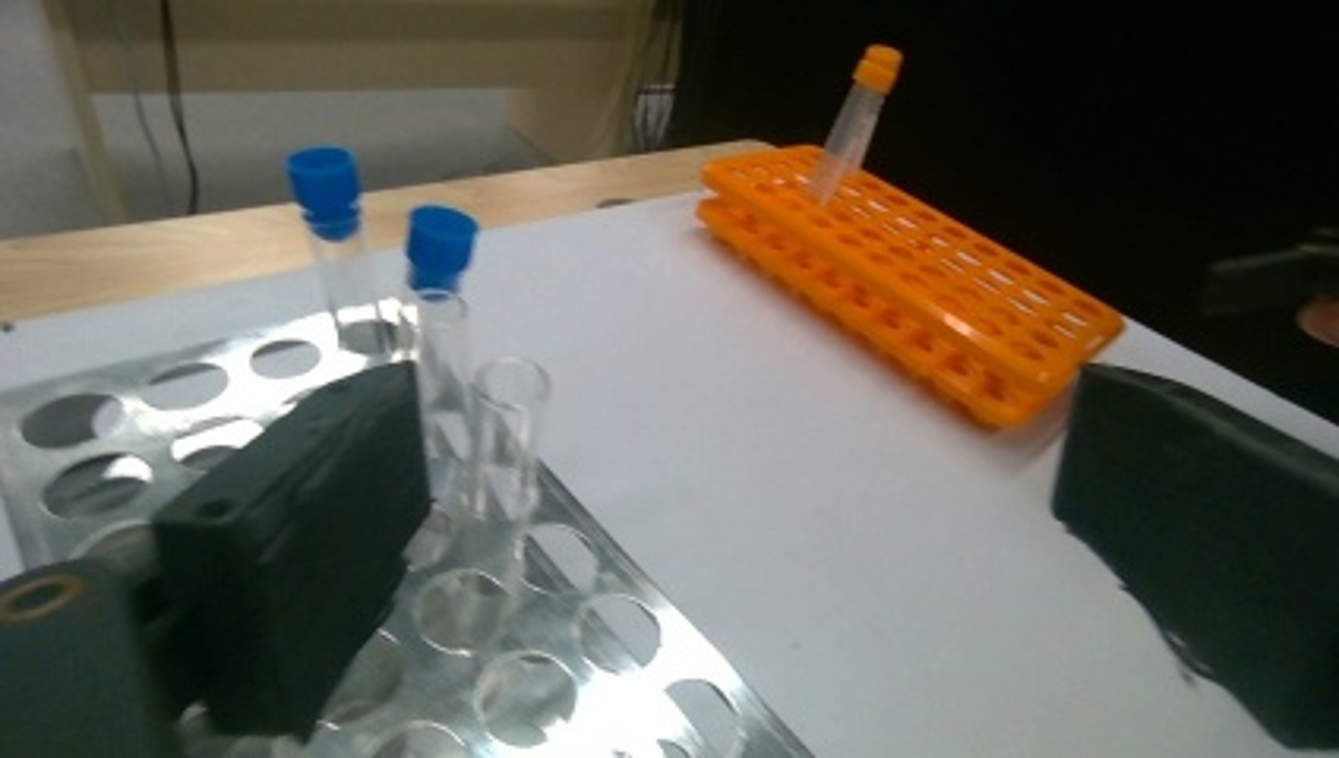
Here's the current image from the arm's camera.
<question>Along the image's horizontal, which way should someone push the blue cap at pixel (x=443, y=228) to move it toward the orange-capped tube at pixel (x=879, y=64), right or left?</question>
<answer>right</answer>
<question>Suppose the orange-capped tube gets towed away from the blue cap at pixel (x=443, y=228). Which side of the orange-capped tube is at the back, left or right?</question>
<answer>left</answer>
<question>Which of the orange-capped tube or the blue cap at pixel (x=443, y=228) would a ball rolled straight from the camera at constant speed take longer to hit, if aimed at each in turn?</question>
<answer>the orange-capped tube</answer>
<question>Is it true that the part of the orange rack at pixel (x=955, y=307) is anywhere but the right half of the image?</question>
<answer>no</answer>
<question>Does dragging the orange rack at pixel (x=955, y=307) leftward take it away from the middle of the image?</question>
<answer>no</answer>
